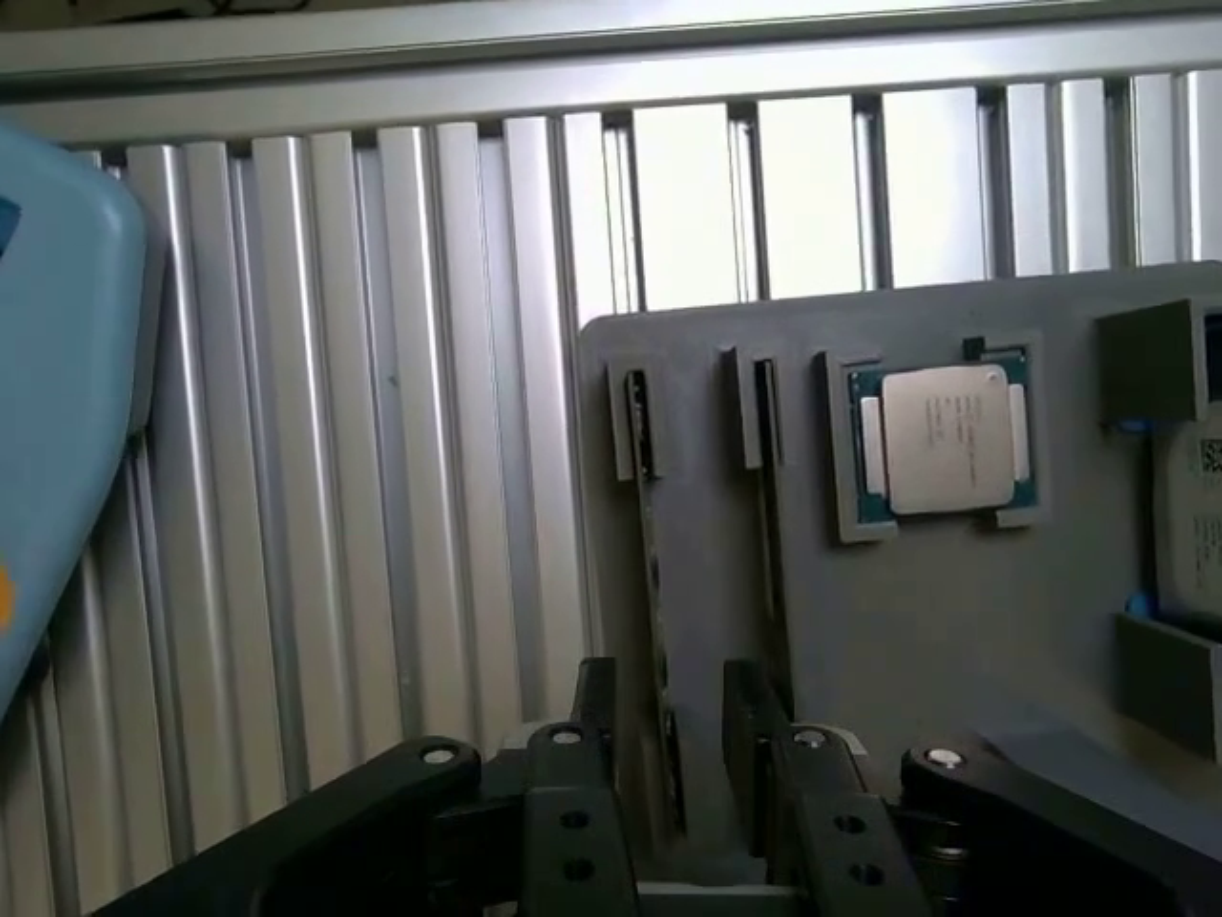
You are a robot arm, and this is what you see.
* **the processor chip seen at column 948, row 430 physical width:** 1.5 in
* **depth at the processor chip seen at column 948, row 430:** 8.6 in
